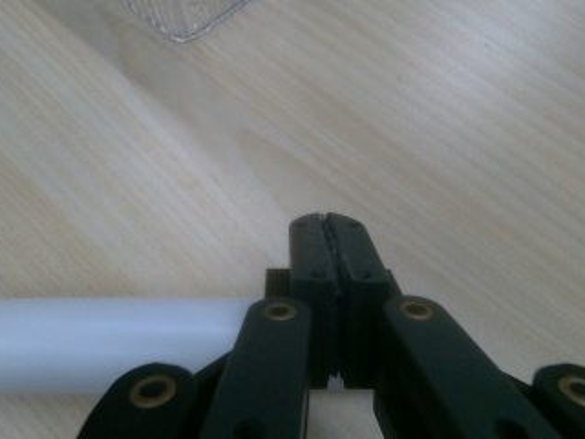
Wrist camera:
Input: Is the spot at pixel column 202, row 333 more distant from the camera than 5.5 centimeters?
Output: Yes
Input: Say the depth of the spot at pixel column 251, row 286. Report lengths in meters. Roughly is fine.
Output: 0.13 meters
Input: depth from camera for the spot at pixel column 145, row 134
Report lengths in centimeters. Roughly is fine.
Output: 15 centimeters
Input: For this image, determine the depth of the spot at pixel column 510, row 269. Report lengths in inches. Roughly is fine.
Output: 6 inches
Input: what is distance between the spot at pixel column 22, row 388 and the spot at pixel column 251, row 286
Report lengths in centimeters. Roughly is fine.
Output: 7 centimeters
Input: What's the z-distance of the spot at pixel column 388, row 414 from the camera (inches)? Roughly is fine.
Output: 3 inches
